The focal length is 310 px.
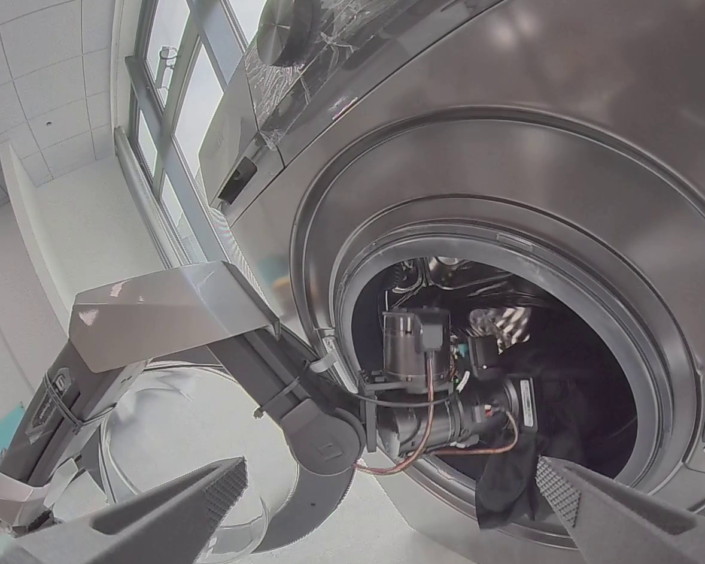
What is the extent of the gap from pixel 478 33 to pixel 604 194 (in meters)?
0.094

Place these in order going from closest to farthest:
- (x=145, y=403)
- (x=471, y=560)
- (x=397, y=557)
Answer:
(x=145, y=403)
(x=471, y=560)
(x=397, y=557)

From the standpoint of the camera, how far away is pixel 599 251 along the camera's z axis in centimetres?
12.8

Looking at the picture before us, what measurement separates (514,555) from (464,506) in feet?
0.413

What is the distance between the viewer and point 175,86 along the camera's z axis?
6.020 feet

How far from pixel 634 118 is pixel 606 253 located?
0.067m

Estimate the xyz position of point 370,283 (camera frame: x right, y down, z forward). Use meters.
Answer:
(0.017, 0.001, 0.287)

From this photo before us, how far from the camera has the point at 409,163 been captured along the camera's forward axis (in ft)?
0.602

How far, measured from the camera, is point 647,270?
0.112 m

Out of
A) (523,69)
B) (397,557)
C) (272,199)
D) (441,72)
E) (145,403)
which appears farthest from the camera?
(397,557)

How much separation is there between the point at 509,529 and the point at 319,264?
1.331 feet

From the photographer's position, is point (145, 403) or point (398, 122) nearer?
point (398, 122)

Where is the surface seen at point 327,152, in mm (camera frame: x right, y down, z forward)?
(-20, -96, 223)

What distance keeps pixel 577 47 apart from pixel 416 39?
7.8 cm

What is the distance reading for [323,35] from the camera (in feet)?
0.546

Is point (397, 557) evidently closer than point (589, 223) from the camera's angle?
No

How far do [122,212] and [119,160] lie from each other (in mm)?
699

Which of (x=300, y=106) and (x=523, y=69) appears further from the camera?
(x=300, y=106)

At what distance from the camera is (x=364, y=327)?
1.113ft

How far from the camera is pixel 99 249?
2.914 meters

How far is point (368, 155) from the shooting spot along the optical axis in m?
0.200

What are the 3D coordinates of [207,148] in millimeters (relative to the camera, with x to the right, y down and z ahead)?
(-188, -172, 372)

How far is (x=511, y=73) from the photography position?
11.5 cm
